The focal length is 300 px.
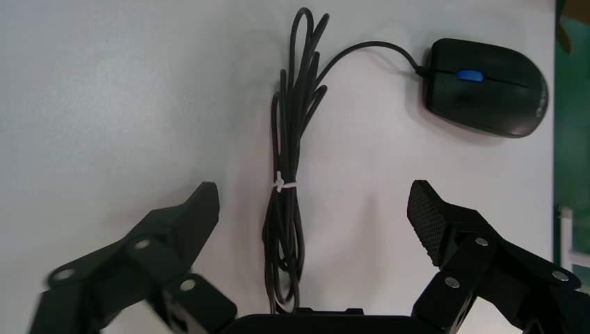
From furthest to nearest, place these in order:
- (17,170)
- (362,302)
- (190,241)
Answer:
(362,302), (17,170), (190,241)

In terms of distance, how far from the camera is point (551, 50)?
0.832 ft

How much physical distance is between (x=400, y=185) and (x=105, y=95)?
7.08 inches

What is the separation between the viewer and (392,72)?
20.2cm

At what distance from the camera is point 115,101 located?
15.1 cm

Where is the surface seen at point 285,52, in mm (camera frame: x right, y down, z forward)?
(-7, -69, 178)

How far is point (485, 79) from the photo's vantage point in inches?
7.87

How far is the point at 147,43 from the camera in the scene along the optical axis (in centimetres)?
15.5

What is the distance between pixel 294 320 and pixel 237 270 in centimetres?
11.1

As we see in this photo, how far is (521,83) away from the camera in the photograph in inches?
7.95

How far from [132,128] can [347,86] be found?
0.412 feet

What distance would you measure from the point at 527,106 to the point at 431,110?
6.5cm

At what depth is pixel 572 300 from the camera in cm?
7.7

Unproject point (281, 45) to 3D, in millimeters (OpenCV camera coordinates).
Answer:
(-9, -73, 178)

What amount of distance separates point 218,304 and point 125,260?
0.131 ft

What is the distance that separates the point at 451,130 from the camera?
21.8 centimetres

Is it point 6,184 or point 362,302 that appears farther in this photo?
point 362,302

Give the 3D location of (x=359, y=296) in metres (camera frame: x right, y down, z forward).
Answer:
(0.040, 0.081, 0.193)

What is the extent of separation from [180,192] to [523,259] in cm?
14.9

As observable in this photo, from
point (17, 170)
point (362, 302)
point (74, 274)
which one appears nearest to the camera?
point (74, 274)

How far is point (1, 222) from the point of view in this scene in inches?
5.41

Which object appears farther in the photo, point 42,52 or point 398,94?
point 398,94

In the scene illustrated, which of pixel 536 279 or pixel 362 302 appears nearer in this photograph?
pixel 536 279
